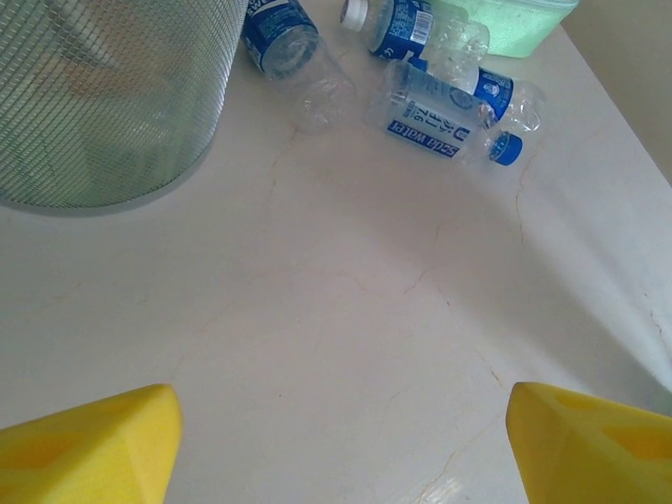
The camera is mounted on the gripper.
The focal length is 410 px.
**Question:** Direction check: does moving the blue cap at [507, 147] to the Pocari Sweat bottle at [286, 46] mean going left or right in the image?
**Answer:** left

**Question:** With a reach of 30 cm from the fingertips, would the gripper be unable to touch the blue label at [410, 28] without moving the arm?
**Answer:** yep

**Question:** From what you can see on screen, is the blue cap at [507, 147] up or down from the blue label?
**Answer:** down

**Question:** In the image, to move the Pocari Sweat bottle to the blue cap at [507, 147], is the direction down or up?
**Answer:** down

